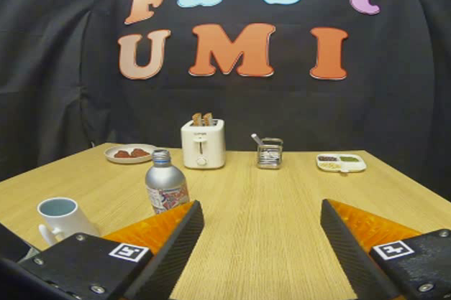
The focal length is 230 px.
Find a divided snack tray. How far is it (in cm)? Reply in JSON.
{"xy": [342, 163], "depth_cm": 78.1}
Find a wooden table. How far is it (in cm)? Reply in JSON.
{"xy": [263, 243], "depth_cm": 36.8}
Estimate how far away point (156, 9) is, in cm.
103.7
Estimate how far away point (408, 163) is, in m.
0.983
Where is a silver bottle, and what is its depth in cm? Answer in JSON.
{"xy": [165, 183], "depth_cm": 36.0}
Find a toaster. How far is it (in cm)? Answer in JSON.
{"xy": [203, 143], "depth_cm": 76.3}
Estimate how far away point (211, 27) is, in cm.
101.6
